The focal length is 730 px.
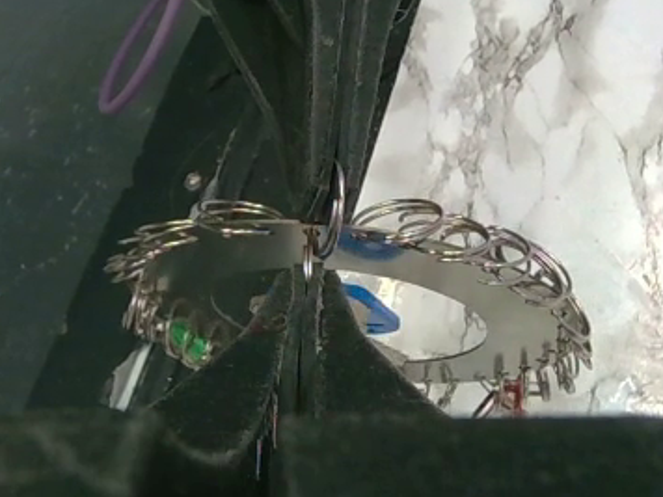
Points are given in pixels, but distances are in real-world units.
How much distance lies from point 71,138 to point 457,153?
0.266 metres

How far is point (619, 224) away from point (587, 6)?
0.156m

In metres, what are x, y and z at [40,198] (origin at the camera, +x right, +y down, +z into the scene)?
(-0.195, -0.034, 0.489)

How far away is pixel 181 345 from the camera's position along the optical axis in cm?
22.7

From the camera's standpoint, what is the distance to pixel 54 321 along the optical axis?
447 millimetres

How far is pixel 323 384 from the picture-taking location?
9.0 cm

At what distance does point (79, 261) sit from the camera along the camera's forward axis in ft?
1.511

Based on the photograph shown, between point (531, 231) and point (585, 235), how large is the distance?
1.13 inches

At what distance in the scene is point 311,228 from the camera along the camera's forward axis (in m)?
0.167

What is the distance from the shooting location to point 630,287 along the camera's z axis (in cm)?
37.9

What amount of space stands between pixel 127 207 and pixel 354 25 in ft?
1.124

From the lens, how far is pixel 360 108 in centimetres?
15.8

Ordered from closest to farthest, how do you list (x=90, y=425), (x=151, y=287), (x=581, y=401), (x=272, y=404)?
(x=90, y=425)
(x=272, y=404)
(x=151, y=287)
(x=581, y=401)

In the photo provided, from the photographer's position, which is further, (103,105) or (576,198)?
(103,105)

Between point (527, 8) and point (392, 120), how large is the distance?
0.120 metres

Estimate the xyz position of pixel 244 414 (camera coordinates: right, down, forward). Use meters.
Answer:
(-0.009, 0.018, 0.081)

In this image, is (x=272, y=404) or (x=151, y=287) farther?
(x=151, y=287)

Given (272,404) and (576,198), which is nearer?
(272,404)

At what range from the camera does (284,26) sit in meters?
0.184

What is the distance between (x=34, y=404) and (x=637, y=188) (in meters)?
0.362

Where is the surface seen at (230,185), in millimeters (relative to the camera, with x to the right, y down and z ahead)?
(-64, -40, 459)

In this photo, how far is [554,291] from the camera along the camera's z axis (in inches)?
7.32

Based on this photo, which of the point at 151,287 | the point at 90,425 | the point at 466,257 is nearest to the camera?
the point at 90,425
